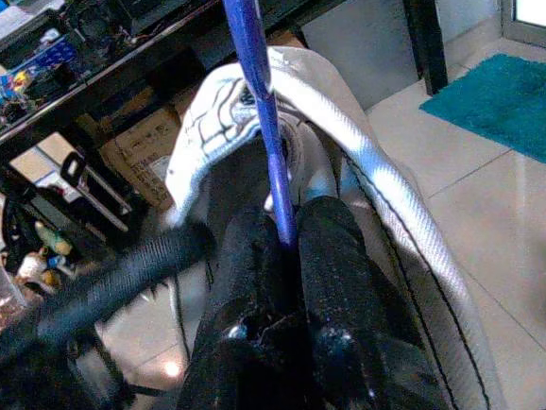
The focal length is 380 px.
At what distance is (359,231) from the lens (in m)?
0.080

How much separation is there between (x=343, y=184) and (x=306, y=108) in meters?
0.027

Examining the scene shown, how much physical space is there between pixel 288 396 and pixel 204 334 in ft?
0.056

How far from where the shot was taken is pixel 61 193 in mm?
1225

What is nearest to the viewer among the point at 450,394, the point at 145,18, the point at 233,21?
the point at 233,21

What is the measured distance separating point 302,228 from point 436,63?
136.5 centimetres

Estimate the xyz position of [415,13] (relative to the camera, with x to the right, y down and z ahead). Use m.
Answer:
(0.436, -0.586, 1.143)

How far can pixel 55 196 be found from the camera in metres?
1.123

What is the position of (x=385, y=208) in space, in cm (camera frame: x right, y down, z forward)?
(2.9, 0.1, 9.8)

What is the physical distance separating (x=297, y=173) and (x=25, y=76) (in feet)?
3.840

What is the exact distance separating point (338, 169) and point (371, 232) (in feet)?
0.081

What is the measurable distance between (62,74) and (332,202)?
108.7 cm

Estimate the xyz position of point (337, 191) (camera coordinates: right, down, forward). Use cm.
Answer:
(2.0, -0.4, 11.7)

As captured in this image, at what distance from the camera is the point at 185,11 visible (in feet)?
2.903

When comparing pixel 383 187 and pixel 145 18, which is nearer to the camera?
pixel 383 187

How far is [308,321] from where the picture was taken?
0.206ft

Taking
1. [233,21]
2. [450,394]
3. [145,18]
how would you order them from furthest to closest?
[145,18] > [450,394] > [233,21]

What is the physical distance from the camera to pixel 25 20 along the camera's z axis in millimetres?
1176

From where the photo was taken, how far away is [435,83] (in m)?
1.296

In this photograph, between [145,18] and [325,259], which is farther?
[145,18]

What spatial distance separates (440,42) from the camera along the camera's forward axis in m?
1.195

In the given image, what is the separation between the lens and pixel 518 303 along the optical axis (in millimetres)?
874

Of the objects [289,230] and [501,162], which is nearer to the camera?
[289,230]
